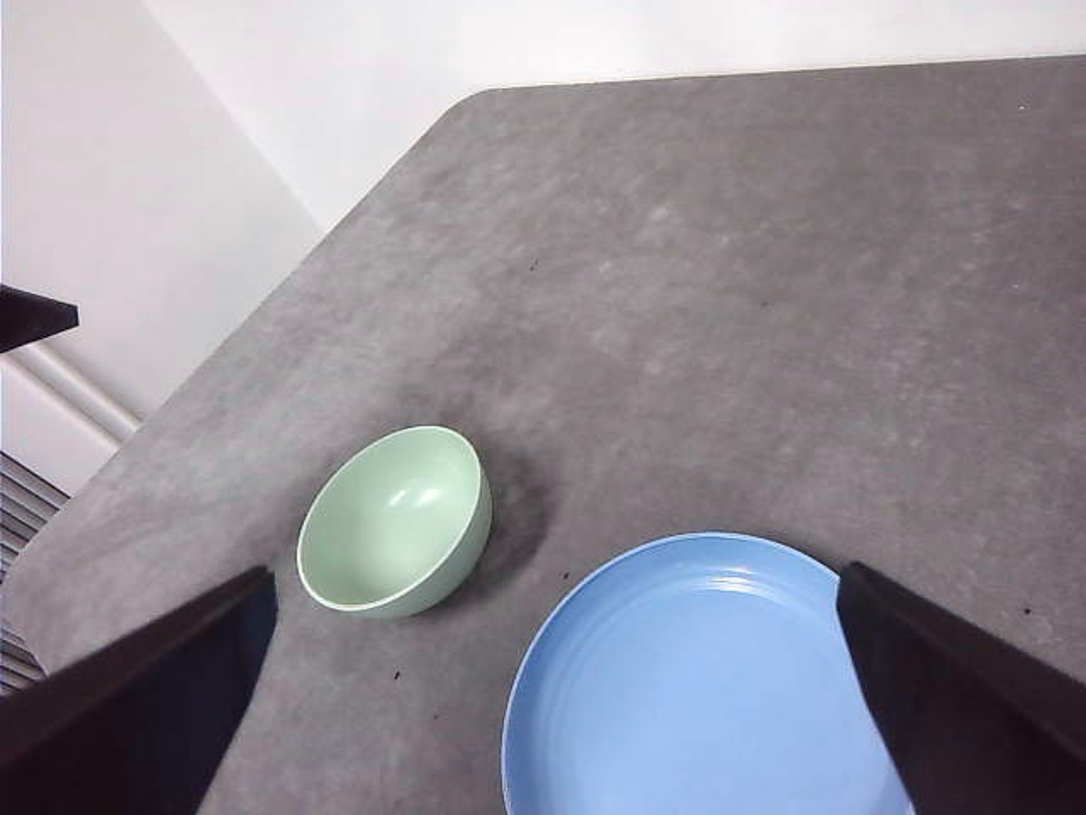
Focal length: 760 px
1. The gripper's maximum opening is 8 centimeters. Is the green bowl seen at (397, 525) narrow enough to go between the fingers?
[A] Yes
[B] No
[B]
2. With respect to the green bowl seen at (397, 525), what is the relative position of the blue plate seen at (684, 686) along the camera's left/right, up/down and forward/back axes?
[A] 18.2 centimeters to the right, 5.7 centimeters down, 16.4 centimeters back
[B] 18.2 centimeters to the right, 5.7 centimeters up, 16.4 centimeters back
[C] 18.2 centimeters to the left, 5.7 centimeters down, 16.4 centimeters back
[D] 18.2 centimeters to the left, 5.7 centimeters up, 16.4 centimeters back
[A]
